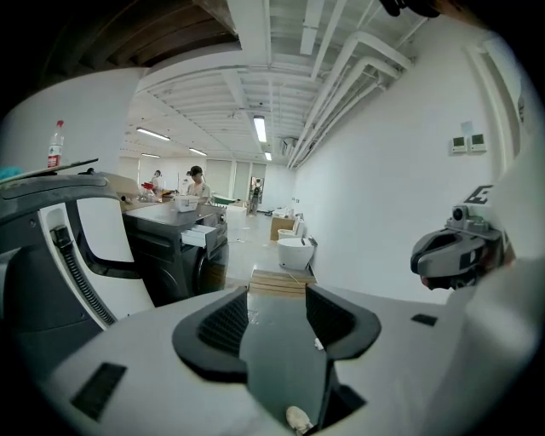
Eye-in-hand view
Q1. Work out how far the point at (261,178) is from the camera's viewpoint.
A1. 15.9 ft

Q2. Depth-wise, which is further back, the point at (339,161) or the point at (271,312)?
A2. the point at (339,161)

Q3. Guess how far the point at (238,141) is from the lens.
A3. 12.7 ft

Q4. Looking at this photo, is the point at (174,166) or the point at (284,128) farther from where the picture was taken?
A4. the point at (174,166)

